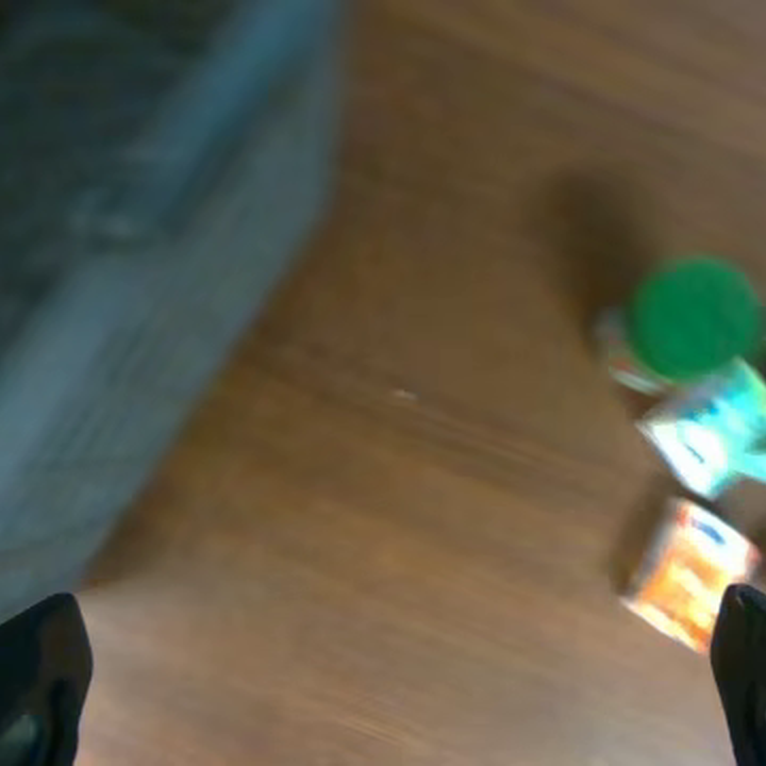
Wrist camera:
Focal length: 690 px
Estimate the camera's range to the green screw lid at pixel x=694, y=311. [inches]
14.6 inches
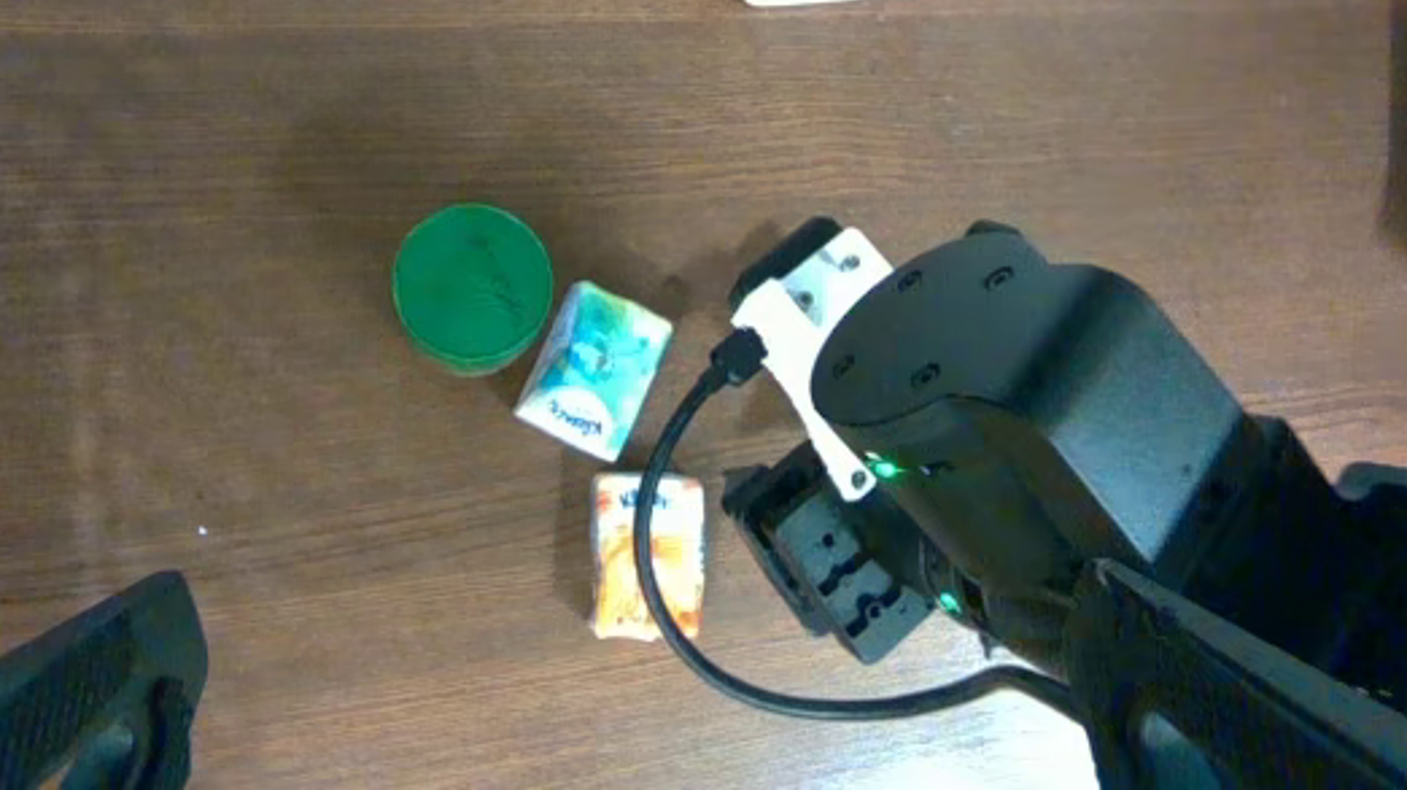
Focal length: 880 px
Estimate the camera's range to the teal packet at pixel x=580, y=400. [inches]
16.3 inches
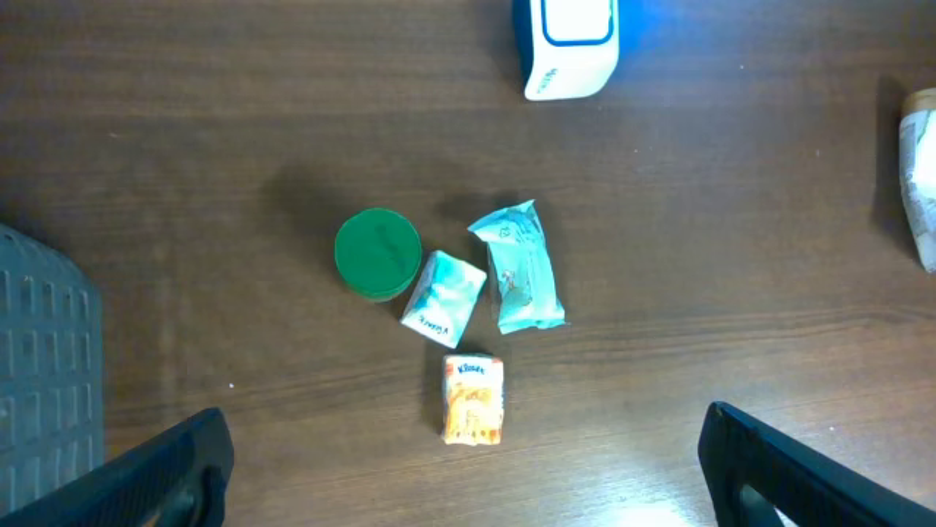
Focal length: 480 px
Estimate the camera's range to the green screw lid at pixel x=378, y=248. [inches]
14.2 inches
